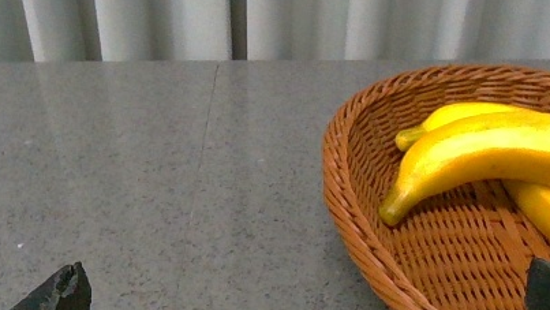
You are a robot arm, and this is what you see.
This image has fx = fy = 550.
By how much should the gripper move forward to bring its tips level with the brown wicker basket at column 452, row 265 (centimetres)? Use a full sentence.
Only counting the approach direction, the brown wicker basket at column 452, row 265 is forward of the fingertip plane by 16.5 centimetres.
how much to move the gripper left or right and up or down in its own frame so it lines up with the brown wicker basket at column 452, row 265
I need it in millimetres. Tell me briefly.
Shift 110 millimetres right and 145 millimetres down.
